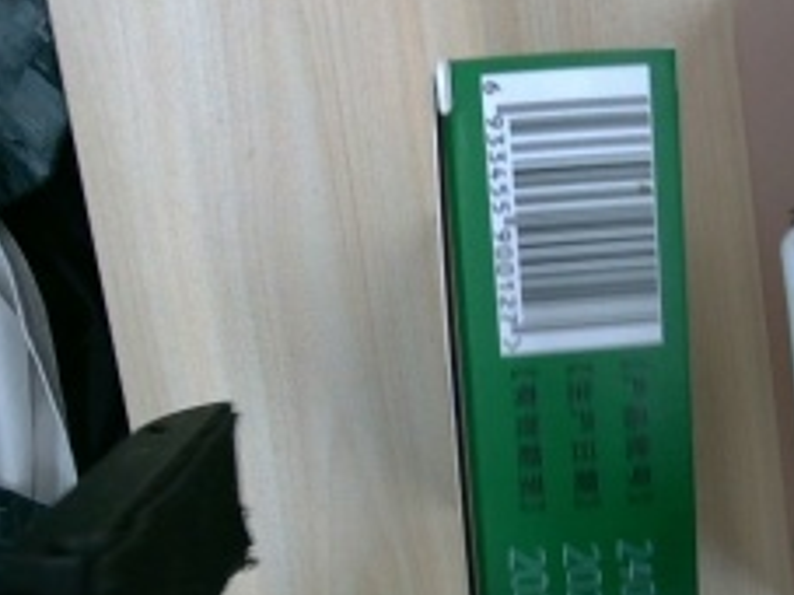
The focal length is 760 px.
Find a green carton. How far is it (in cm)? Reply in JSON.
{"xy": [557, 124], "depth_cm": 8.6}
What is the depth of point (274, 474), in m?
0.235
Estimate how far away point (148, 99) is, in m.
0.221
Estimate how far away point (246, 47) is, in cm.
21.8
